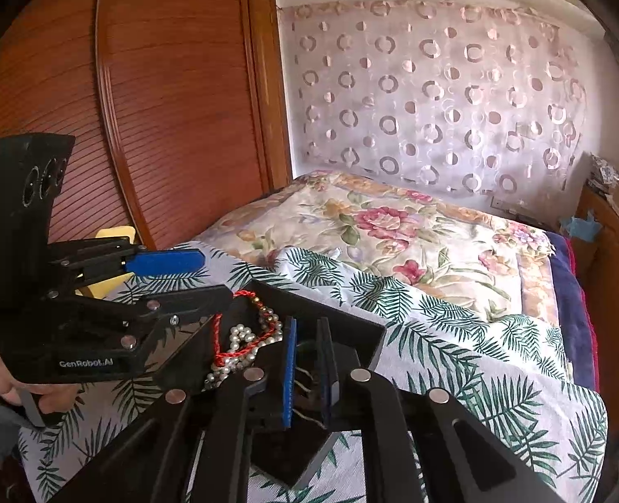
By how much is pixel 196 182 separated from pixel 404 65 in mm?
1556

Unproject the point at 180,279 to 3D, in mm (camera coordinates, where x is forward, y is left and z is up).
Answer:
(326, 184, -38)

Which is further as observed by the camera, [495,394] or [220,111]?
[220,111]

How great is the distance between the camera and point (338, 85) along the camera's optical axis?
5.406 feet

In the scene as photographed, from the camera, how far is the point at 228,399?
0.203ft

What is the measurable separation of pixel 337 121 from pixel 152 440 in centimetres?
211.4

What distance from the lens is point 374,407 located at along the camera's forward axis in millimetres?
60

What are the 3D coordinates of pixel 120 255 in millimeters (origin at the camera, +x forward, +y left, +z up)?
(137, 128, -1)

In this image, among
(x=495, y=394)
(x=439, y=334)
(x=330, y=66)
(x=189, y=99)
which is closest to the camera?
(x=495, y=394)

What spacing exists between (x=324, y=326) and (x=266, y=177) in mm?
1285

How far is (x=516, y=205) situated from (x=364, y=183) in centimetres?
122.6

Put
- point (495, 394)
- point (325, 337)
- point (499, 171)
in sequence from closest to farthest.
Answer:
point (325, 337) → point (495, 394) → point (499, 171)

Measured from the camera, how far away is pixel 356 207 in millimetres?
1091

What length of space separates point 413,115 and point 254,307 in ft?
5.95

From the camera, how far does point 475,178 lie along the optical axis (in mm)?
1486

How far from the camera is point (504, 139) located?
1205mm

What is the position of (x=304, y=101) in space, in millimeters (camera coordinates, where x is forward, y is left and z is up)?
(1868, 38, 1265)

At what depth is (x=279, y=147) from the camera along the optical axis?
2033mm

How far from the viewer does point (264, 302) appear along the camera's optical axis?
0.22 meters

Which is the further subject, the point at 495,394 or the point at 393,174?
the point at 393,174

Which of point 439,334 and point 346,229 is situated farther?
point 346,229

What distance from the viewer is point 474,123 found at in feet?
4.20

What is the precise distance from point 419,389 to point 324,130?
208.4cm
